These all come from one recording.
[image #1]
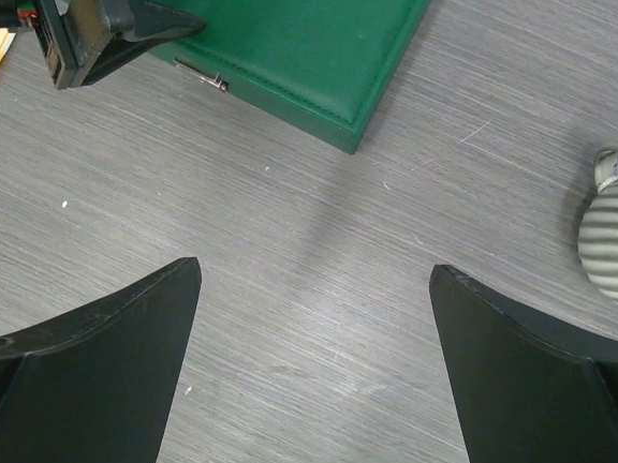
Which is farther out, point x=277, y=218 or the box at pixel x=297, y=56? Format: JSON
{"answer": "point x=277, y=218"}
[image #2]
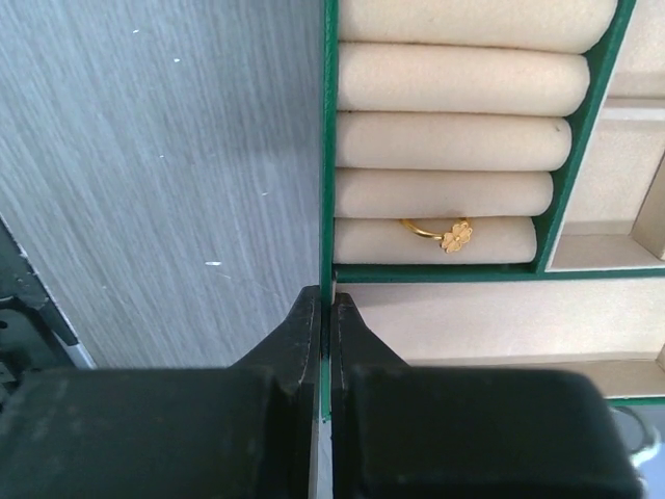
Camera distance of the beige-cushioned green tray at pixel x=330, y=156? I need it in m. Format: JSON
{"answer_m": 0.114}
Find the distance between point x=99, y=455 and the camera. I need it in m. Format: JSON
{"answer_m": 0.030}
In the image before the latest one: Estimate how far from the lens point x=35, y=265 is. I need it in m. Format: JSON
{"answer_m": 0.358}
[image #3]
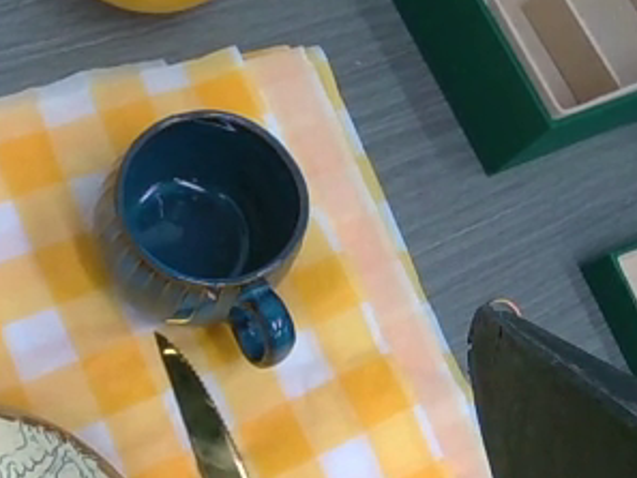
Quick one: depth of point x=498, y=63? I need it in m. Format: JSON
{"answer_m": 0.414}
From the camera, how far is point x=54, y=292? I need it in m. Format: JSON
{"answer_m": 0.350}
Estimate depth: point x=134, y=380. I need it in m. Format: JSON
{"answer_m": 0.349}
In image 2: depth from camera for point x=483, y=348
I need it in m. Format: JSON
{"answer_m": 0.182}
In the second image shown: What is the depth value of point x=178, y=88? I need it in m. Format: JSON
{"answer_m": 0.188}
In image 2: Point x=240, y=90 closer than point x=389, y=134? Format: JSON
{"answer": false}
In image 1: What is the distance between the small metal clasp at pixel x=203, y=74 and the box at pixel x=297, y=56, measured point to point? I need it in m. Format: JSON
{"answer_m": 0.083}
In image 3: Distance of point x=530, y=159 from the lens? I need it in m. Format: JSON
{"answer_m": 0.461}
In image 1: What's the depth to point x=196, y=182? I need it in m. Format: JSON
{"answer_m": 0.343}
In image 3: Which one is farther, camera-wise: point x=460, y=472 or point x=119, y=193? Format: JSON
{"answer": "point x=460, y=472"}
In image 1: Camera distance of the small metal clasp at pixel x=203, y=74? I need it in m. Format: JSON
{"answer_m": 0.292}
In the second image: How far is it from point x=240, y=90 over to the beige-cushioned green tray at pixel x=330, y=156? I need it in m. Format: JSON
{"answer_m": 0.103}
